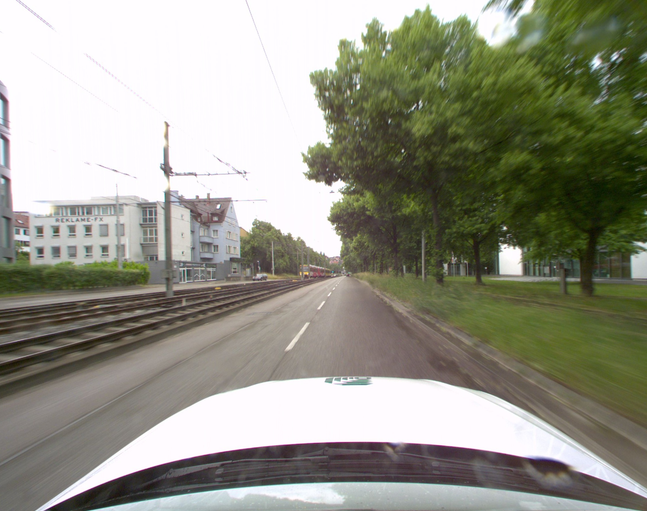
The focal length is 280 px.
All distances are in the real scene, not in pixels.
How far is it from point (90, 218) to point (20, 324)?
44.8 meters

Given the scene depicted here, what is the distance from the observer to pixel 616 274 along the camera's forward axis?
30.7 m

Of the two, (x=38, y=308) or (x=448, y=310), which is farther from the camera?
(x=38, y=308)

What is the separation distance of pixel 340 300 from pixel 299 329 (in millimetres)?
7039

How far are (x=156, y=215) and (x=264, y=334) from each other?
52908 millimetres

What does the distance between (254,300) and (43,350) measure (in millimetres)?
9468

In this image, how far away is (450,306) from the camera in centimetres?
686

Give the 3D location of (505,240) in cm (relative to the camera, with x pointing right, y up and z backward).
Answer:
(1439, 114, -2144)

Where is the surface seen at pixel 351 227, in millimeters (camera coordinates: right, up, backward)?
(2495, 2262, -23839)

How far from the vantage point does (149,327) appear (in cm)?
773

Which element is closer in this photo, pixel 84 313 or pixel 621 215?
pixel 84 313

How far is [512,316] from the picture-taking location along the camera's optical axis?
5.09 meters

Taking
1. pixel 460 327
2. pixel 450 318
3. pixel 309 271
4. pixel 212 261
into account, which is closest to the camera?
pixel 460 327

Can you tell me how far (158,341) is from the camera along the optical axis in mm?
6642

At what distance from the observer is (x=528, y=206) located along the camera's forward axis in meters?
11.7

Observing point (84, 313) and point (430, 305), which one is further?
point (84, 313)

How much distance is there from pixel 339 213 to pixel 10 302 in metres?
19.5

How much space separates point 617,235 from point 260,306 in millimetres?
29094

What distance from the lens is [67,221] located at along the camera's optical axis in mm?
45781

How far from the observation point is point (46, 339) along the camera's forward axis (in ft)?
22.2

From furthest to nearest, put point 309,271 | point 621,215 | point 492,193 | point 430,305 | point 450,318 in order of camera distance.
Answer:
point 309,271, point 621,215, point 492,193, point 430,305, point 450,318

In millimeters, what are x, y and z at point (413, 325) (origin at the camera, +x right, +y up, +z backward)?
(2507, -1896, -7552)

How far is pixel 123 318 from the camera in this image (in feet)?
32.5
